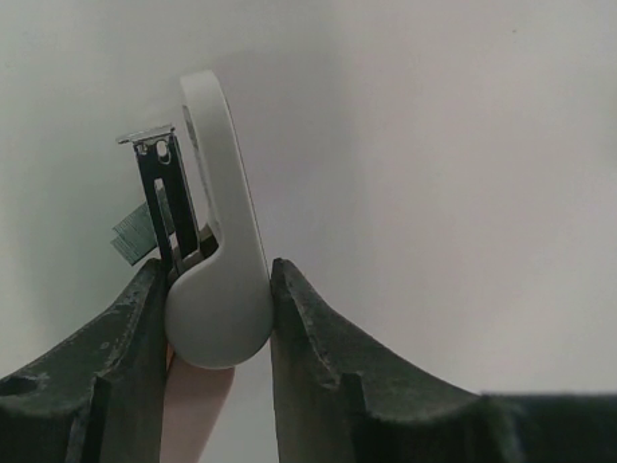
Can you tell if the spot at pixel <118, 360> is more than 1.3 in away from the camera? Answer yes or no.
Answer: Yes.
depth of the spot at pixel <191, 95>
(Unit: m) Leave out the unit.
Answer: 0.118
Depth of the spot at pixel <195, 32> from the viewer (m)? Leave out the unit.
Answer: 0.153
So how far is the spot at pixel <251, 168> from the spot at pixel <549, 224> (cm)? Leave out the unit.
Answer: 17.9
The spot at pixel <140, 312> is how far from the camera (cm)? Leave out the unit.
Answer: 10.2
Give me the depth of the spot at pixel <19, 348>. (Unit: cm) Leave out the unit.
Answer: 13.3
